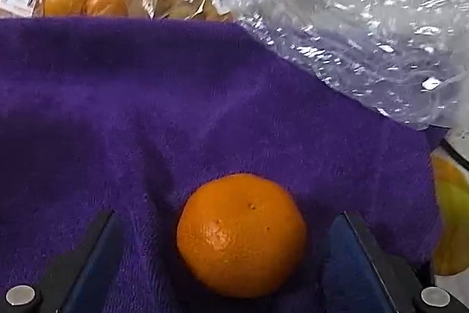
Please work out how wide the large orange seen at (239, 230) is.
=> It's about 1.6 inches across.
